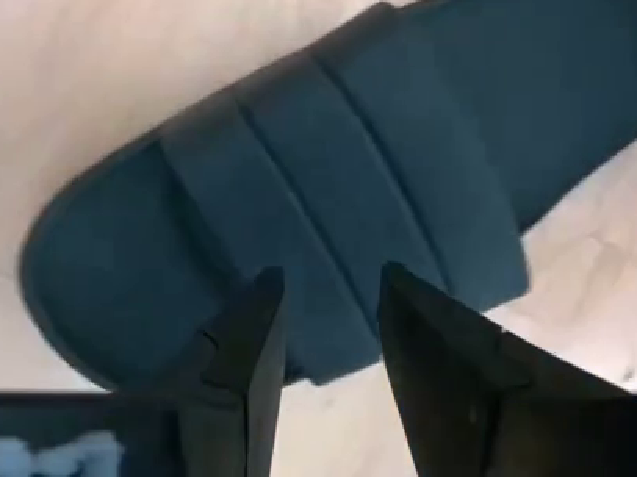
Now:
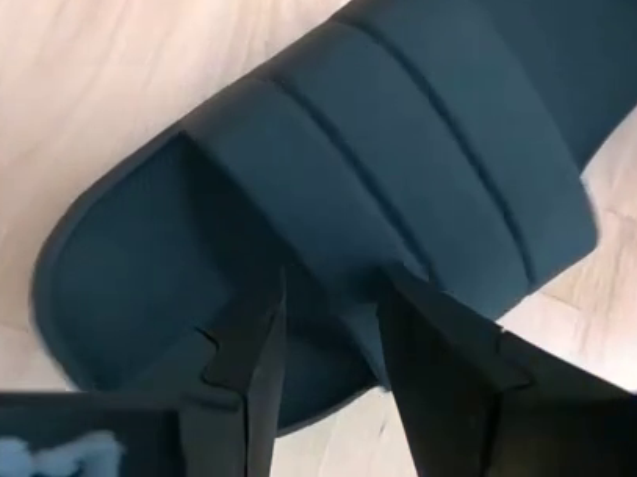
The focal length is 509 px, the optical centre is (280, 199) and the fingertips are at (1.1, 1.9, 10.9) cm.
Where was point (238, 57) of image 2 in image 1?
[239, 55]
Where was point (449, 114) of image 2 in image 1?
[398, 166]
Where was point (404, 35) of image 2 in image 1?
[363, 82]
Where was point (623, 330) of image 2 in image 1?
[584, 347]
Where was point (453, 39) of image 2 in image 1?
[406, 94]
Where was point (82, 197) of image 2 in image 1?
[75, 180]
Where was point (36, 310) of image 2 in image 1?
[23, 284]
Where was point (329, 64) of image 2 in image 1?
[289, 104]
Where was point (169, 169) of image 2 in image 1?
[149, 173]
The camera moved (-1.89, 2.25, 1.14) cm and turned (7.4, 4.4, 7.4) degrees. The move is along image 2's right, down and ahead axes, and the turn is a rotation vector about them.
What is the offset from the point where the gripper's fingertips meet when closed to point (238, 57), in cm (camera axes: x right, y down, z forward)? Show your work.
In image 1: (239, 55)
Lens distortion: small
With the camera's turn undone = (239, 55) rotated by (-7.4, -4.4, -7.4) degrees = (187, 131)
Disparity in y = 131 - 57 = 74 px
Pixels from centre = 131 - 199 = -68 px
Depth = (focal length * move down - pixels from centre * move ahead) / disparity = (509 * 2.25 - (-68) * 1.14) / 74 = (1145.25 - (-77.52)) / 74 = 1222.77 / 74 = 16.5 cm
Right of the camera = (x - centre x) * depth / focal length = (238 - 280) * 16.5 / 509 = -1.4 cm
Down from the camera = (y - centre y) * depth / focal length = (57 - 199) * 16.5 / 509 = -4.6 cm
Offset = (right, down, depth) - fingertips = (-1.4, -4.6, 16.5) - (1.1, 1.9, 10.9) = (-2.5, -6.5, 5.6) cm
Is that point where the fingertips would close? no
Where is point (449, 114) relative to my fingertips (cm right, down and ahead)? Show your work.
In image 1: (398, 166)
Lens distortion: small
With the camera's turn undone = (398, 166) rotated by (-7.4, -4.4, -7.4) degrees = (356, 219)
Disparity in y = 219 - 114 = 105 px
Pixels from centre = 219 - 199 = 20 px
Depth = (focal length * move down - pixels from centre * move ahead) / disparity = (509 * 2.25 - 20 * 1.14) / 105 = (1145.25 - 22.8) / 105 = 1122.45 / 105 = 10.7 cm
Right of the camera = (x - centre x) * depth / focal length = (449 - 280) * 10.7 / 509 = 3.6 cm
Down from the camera = (y - centre y) * depth / focal length = (114 - 199) * 10.7 / 509 = -1.8 cm
Offset = (right, down, depth) - fingertips = (3.6, -1.8, 10.7) - (1.1, 1.9, 10.9) = (2.5, -3.7, -0.2) cm
Is that point where the fingertips would close? no
